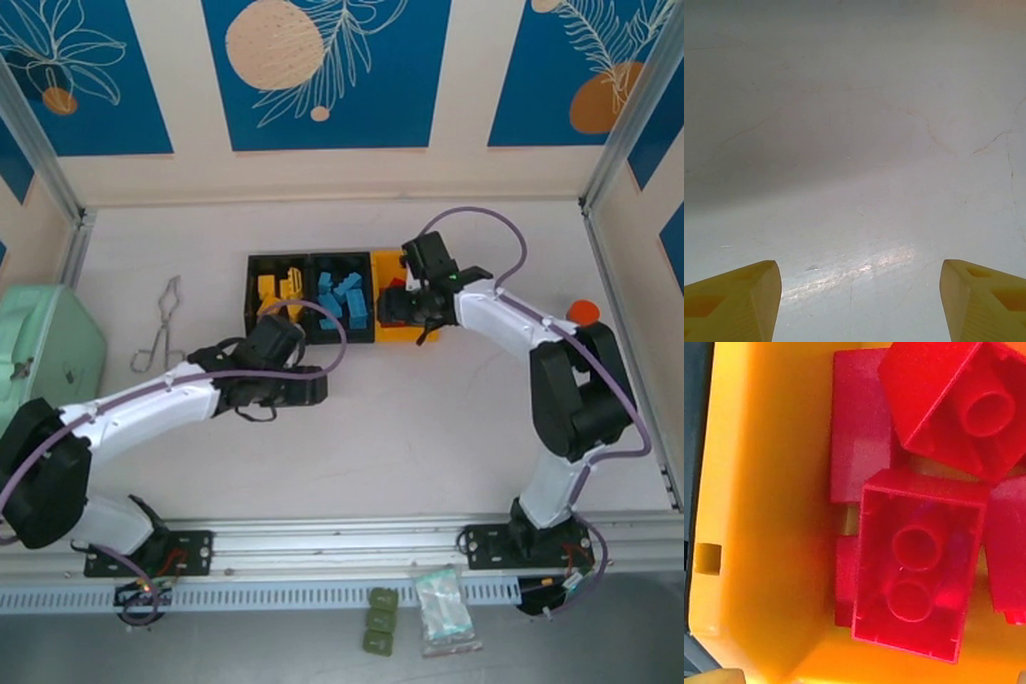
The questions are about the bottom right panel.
camera-to-yellow bin at column 774, row 484 distance	4.4 in
real distance pixel column 815, row 560 to the yellow bin at column 774, row 484	1.4 in
camera-to-pixel column 832, row 400 distance	5.5 in
distance from pixel column 1023, row 512 to pixel column 745, row 580	3.0 in
